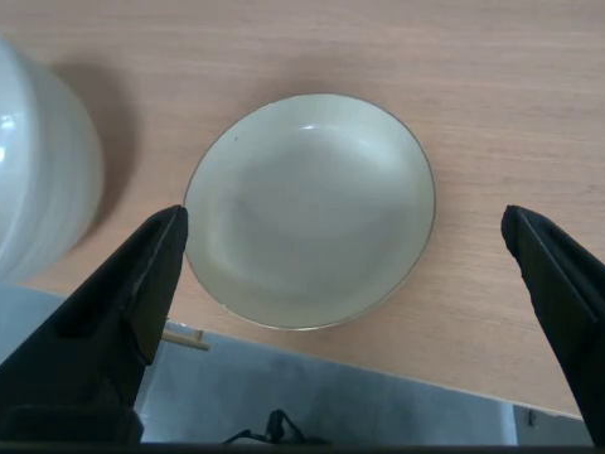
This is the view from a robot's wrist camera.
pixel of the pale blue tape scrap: Not in frame.
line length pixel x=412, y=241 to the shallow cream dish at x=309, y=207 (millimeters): 71
